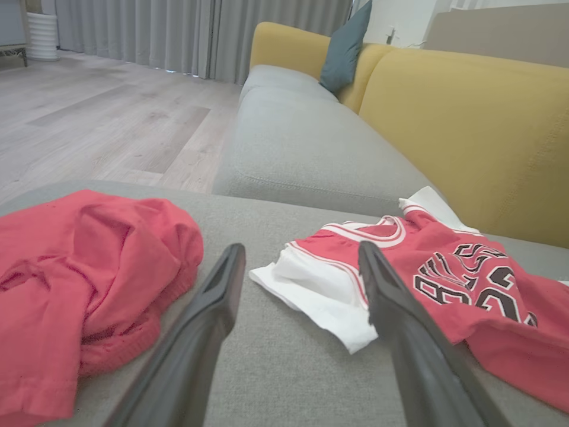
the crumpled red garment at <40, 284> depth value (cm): 18
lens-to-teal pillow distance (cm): 171
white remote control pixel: not found
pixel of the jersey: <454, 279>
